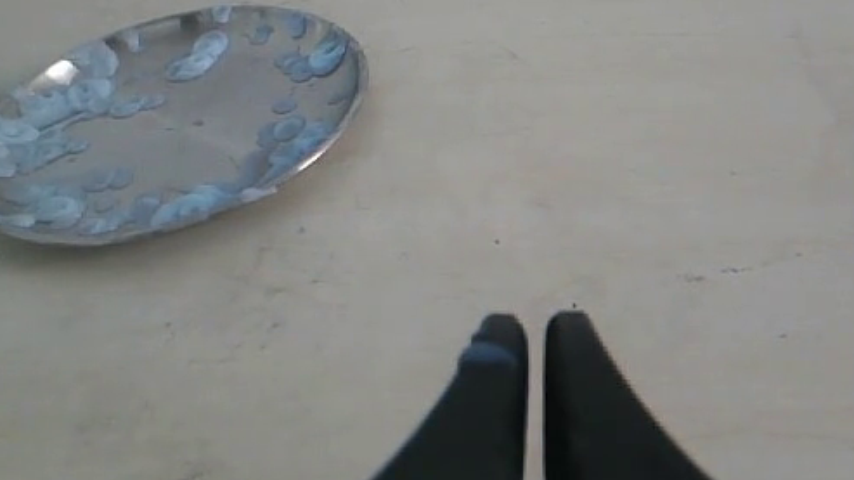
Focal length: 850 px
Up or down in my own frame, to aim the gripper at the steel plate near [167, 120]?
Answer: Down.
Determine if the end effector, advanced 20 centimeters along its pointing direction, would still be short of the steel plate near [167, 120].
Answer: Yes
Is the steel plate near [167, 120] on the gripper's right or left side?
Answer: Left.
